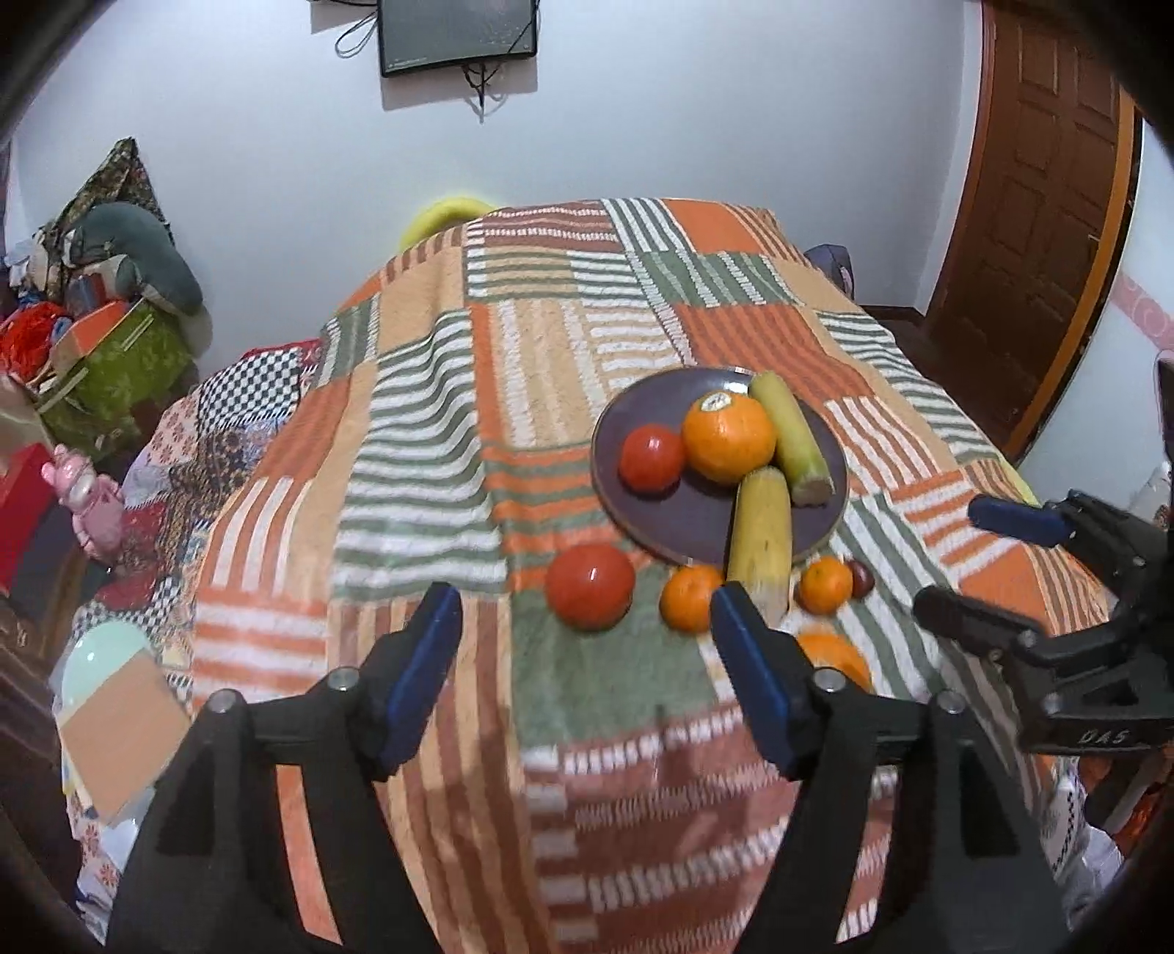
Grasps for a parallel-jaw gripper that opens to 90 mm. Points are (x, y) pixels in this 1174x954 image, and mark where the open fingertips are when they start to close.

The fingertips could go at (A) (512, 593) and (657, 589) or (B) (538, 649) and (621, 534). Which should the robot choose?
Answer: B

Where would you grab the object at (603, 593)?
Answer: [[532, 583], [639, 593]]

